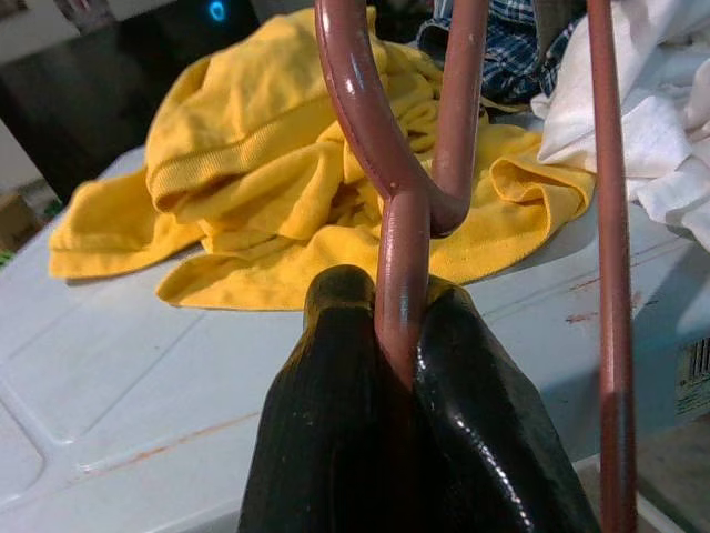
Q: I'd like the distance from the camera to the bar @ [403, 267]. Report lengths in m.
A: 0.072 m
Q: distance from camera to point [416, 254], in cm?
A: 7.3 cm
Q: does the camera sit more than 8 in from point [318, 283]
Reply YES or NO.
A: NO
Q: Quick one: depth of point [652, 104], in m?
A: 0.183 m
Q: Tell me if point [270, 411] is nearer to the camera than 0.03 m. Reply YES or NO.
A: NO
